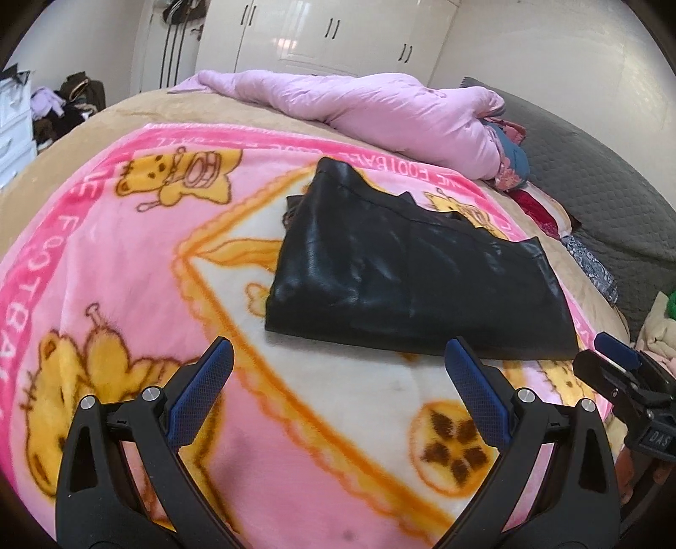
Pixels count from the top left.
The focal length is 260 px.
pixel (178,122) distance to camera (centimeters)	57.2
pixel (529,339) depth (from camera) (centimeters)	24.3
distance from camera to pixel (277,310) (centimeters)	19.9
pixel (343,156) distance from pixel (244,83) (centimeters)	79.0
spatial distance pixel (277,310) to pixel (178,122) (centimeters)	73.3
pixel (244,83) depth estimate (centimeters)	89.9
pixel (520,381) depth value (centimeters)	22.9
